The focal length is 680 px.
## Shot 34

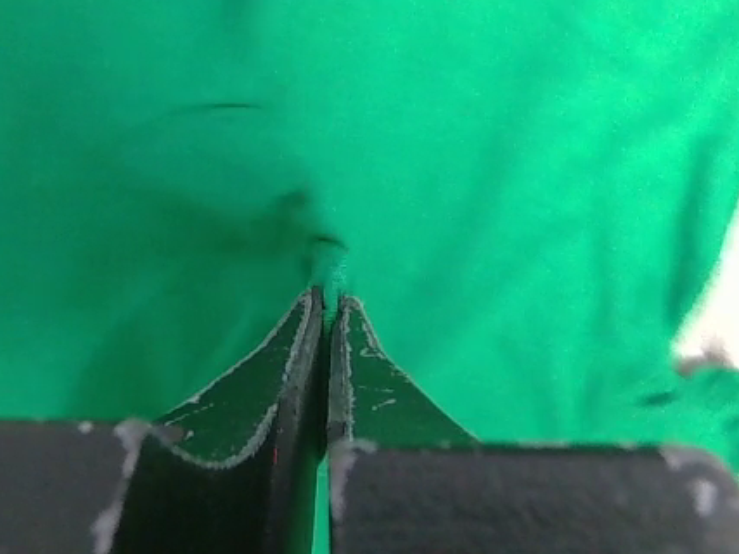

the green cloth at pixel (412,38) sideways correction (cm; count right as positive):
2.1
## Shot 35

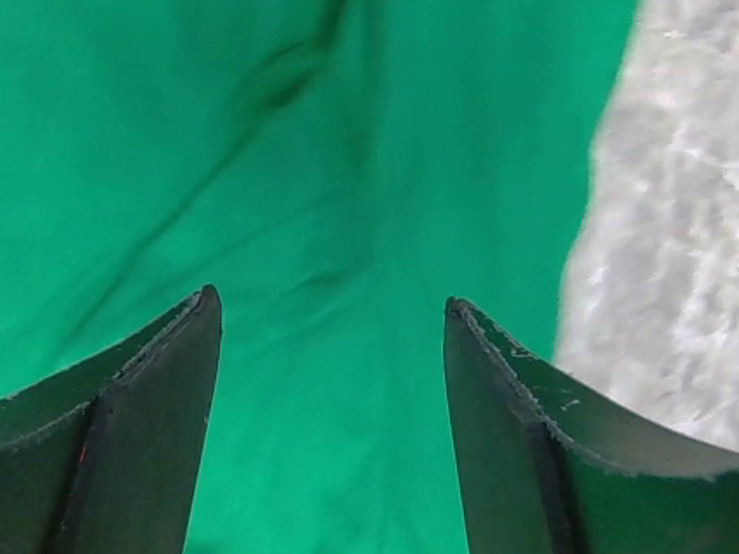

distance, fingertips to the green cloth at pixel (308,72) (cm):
9.2
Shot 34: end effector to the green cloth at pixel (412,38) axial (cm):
9.1
